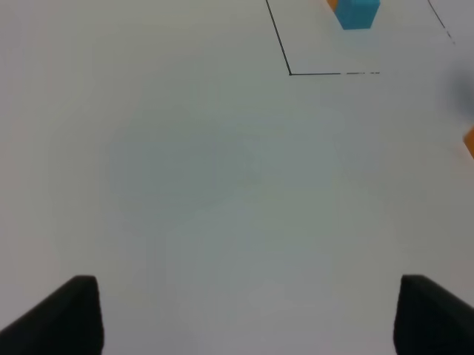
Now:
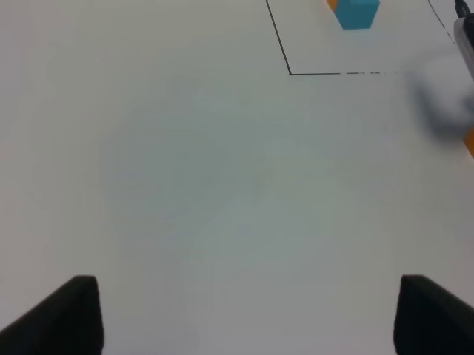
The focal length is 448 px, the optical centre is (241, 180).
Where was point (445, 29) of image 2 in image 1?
[445, 28]
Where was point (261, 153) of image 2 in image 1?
[261, 153]
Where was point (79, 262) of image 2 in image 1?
[80, 263]
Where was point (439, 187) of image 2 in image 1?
[439, 187]
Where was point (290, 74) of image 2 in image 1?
[290, 74]
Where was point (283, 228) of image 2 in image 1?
[283, 228]
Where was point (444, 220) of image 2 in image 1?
[443, 220]
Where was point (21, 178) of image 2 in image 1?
[22, 179]
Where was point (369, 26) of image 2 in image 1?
[369, 26]
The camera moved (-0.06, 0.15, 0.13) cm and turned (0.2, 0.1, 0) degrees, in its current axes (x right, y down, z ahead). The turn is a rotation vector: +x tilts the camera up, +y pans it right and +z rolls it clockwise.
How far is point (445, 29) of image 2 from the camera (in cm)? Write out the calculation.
Match in image 1: (445, 28)
Lens distortion: small
With the camera's turn undone = (445, 28) rotated by (-0.2, -0.1, 0) degrees = (444, 30)
Disparity in x = 444 − 445 = -1 px, too small to triangulate
Estimated depth ≈ 61.2 cm
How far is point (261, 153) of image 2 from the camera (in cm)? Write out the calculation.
Match in image 1: (261, 153)
Lens distortion: small
With the camera's turn undone = (261, 153) rotated by (-0.2, -0.1, 0) degrees = (260, 155)
Disparity in y = 155 − 153 = 2 px, too small to triangulate
Estimated depth ≈ 43.3 cm
